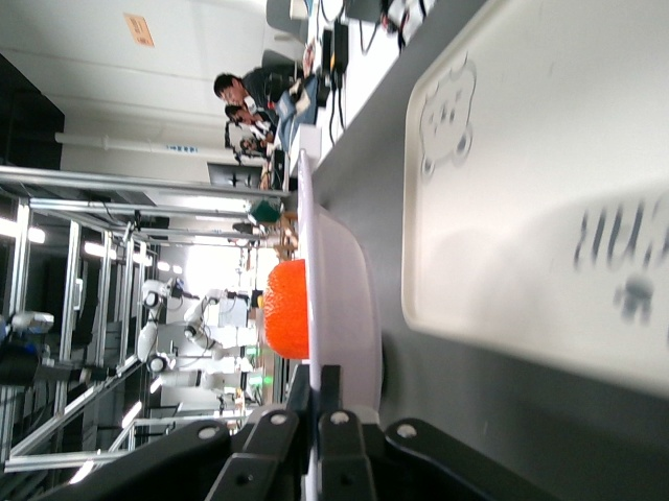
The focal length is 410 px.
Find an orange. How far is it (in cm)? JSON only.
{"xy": [286, 328], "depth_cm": 22.9}
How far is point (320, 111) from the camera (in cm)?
115.3
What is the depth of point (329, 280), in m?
0.173
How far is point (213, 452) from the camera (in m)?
0.107
